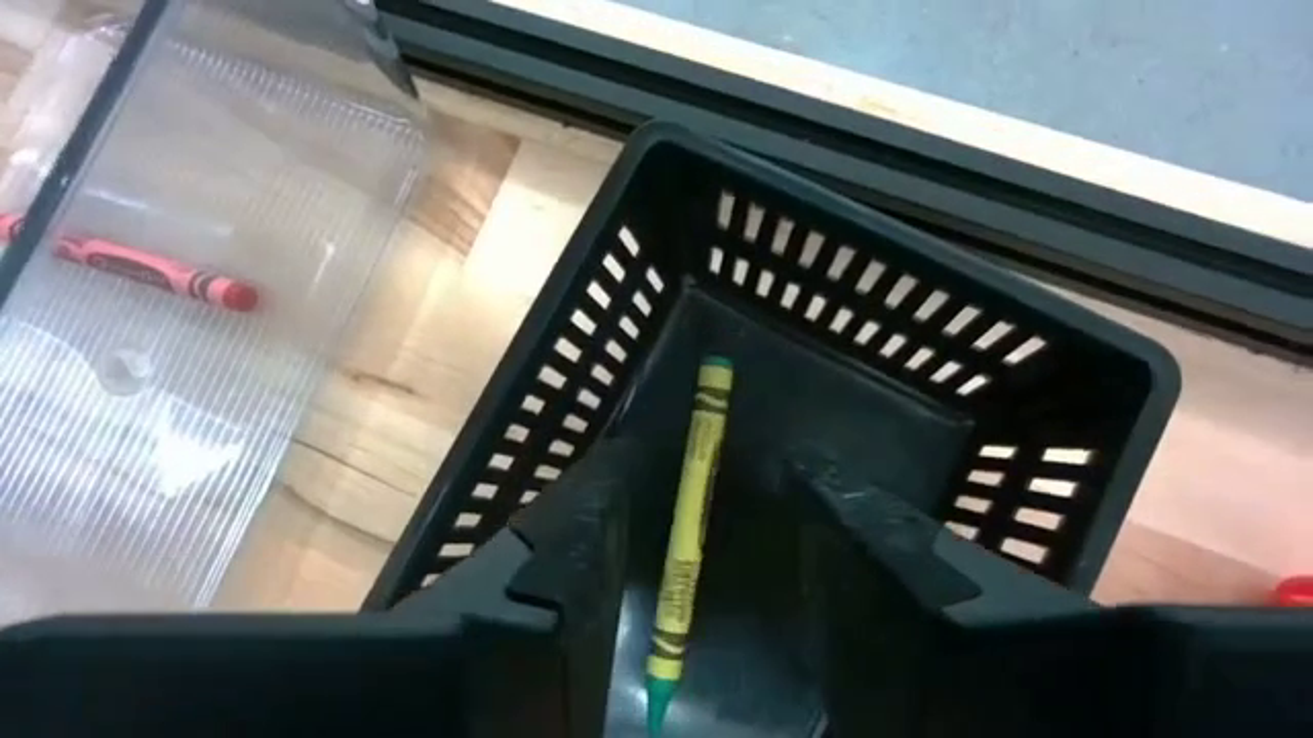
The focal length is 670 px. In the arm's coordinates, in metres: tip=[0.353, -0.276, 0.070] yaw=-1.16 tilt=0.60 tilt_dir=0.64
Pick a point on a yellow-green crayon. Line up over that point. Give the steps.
Yellow-green crayon: pixel (688, 538)
Going straight down, the gripper lands at: (732, 495)
Offset right in the picture ≈ -0.011 m
Offset up in the picture ≈ -0.012 m
Picture right, in the arm's axes = (cos(yaw), sin(yaw)) = (cos(-1.16), sin(-1.16)) = (0.399, -0.917)
Picture up, in the arm's axes = (-sin(yaw), cos(yaw)) = (0.917, 0.399)
Move = offset right × picture right + offset up × picture up = -0.011 × (0.399, -0.917) + (-0.012) × (0.917, 0.399) = (-0.015, 0.005) m
New position = tip + move = (0.353, -0.276) + (-0.015, 0.005) = (0.338, -0.271) m
Length of the move = √((-0.015)² + 0.005²) = 0.016 m
Lined up before the move (within 0.02 m)? 0.016 < 0.02, so yes
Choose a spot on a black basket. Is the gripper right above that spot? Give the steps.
Black basket: pixel (821, 349)
Going straight down, the gripper lands at: (732, 495)
Offset right in the picture ≈ 0.024 m
Offset up in the picture ≈ 0.037 m
Picture right, in the arm's axes = (cos(yaw), sin(yaw)) = (cos(-1.16), sin(-1.16)) = (0.399, -0.917)
Picture up, in the arm's axes = (-sin(yaw), cos(yaw)) = (0.917, 0.399)
Move = offset right × picture right + offset up × picture up = 0.024 × (0.399, -0.917) + 0.037 × (0.917, 0.399) = (0.044, -0.007) m
New position = tip + move = (0.353, -0.276) + (0.044, -0.007) = (0.397, -0.283) m
Length of the move = √(0.044² + (-0.007)²) = 0.045 m
Lined up (within 0.02 m)? 0.045 ≥ 0.02, so no
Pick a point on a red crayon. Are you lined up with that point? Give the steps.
Red crayon: pixel (130, 263)
Going straight down, the gripper lands at: (732, 495)
Offset right in the picture ≈ -0.184 m
Offset up in the picture ≈ 0.069 m
Picture right, in the arm's axes = (cos(yaw), sin(yaw)) = (cos(-1.16), sin(-1.16)) = (0.399, -0.917)
Picture up, in the arm's axes = (-sin(yaw), cos(yaw)) = (0.917, 0.399)
Move = offset right × picture right + offset up × picture up = -0.184 × (0.399, -0.917) + 0.069 × (0.917, 0.399) = (-0.010, 0.196) m
New position = tip + move = (0.353, -0.276) + (-0.010, 0.196) = (0.343, -0.080) m
Length of the move = √((-0.010)² + 0.196²) = 0.196 m
Lined up (within 0.02 m)? 0.196 ≥ 0.02, so no
